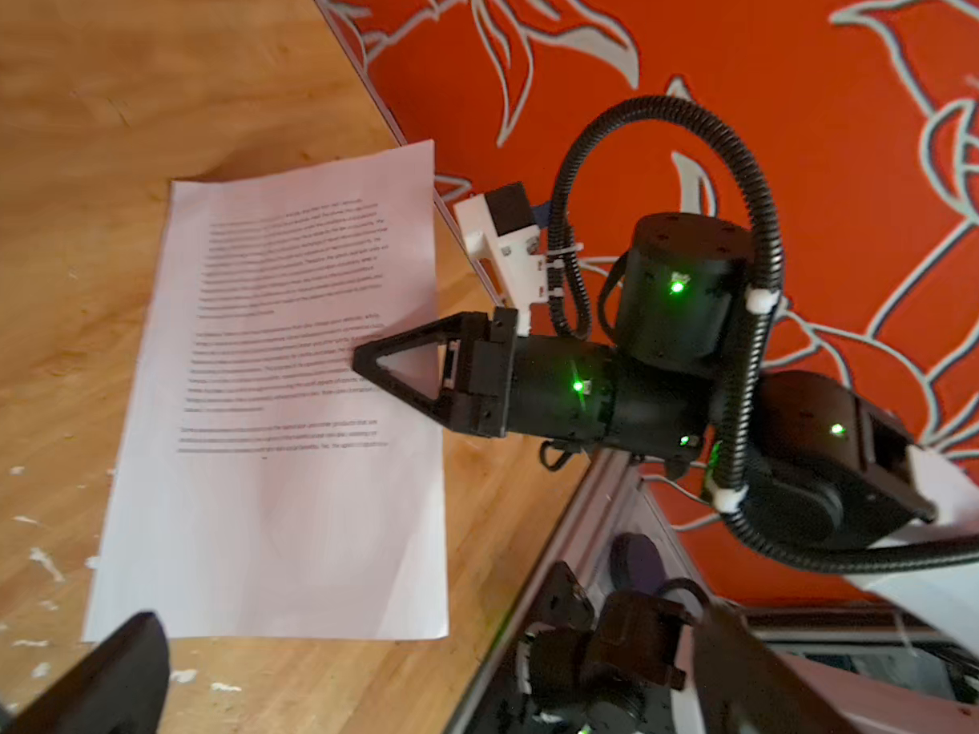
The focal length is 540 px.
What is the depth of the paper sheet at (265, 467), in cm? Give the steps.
True span ≈ 29.7 cm
Edges: (265, 177), (265, 635)
Span in pixels = 635 - 177 = 458 px
Distance = focal length · true span / span in pixels = 540 · 29.7 / 458 = 35.0 cm
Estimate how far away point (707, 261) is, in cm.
23.9
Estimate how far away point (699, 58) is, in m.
0.51
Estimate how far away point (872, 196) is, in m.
0.48
